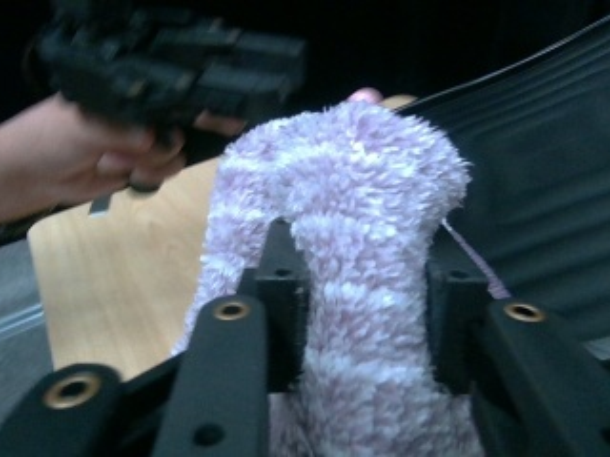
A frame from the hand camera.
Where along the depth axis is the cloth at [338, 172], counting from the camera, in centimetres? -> roughly 9.5 centimetres
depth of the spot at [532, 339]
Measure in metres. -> roughly 0.063 metres
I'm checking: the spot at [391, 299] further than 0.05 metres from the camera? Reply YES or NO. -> YES
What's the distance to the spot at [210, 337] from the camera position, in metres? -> roughly 0.066 metres
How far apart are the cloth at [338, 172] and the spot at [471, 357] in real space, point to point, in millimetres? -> roughly 47 millimetres
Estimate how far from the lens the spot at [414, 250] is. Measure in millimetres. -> roughly 85 millimetres
